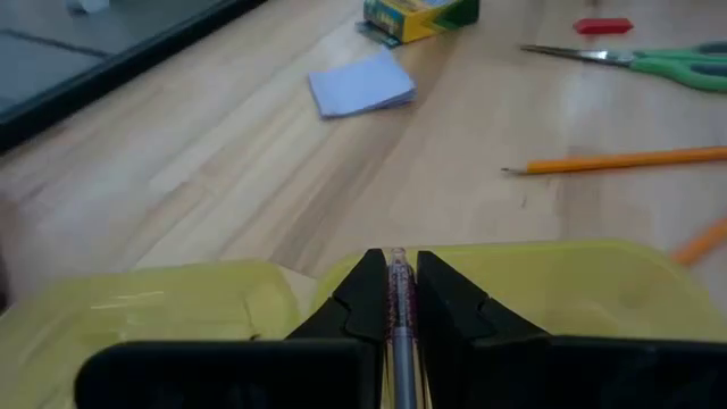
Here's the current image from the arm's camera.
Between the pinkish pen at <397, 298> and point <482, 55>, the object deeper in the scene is point <482, 55>.
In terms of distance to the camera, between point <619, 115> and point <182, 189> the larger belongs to point <619, 115>.
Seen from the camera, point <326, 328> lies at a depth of 6 centimeters.
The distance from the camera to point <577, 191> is 22 centimeters.
